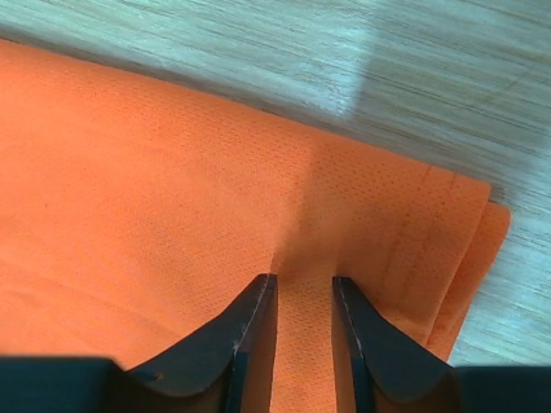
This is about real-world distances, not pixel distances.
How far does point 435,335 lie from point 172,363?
0.09 meters

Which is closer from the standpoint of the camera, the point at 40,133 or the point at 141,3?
the point at 141,3

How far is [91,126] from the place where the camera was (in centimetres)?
15.6

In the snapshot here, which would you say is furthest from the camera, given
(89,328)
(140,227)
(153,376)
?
(89,328)

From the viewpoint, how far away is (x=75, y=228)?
0.17 meters

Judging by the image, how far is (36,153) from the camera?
16.6 cm

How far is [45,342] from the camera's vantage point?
19.1 centimetres

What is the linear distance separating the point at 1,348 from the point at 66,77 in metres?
0.11

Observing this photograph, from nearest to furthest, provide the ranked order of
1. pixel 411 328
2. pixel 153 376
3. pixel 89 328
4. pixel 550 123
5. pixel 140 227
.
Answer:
pixel 153 376 < pixel 550 123 < pixel 411 328 < pixel 140 227 < pixel 89 328

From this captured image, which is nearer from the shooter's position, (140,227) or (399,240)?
(399,240)

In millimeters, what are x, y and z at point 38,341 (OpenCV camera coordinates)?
(-88, 50, 192)

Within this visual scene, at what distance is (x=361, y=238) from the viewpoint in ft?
0.45

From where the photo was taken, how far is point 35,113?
161mm

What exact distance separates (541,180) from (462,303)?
1.52 inches

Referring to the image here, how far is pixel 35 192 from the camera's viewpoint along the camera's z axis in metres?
0.17

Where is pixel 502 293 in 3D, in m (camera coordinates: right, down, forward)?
(0.063, 0.024, 0.135)

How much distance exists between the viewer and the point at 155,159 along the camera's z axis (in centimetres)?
15.2

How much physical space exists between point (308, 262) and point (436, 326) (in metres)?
0.04

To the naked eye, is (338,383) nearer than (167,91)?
Yes

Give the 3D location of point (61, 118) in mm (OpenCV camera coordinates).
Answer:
(-64, -26, 158)

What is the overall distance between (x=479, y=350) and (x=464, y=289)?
0.02 metres

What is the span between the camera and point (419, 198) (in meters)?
0.13
